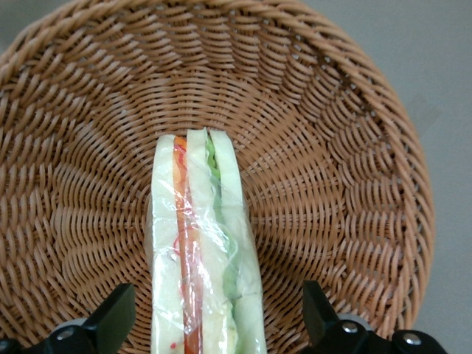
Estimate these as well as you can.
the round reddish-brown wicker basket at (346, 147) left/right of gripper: right
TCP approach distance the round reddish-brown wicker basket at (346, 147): 3.3 centimeters
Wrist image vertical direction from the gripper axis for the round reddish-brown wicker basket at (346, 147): up
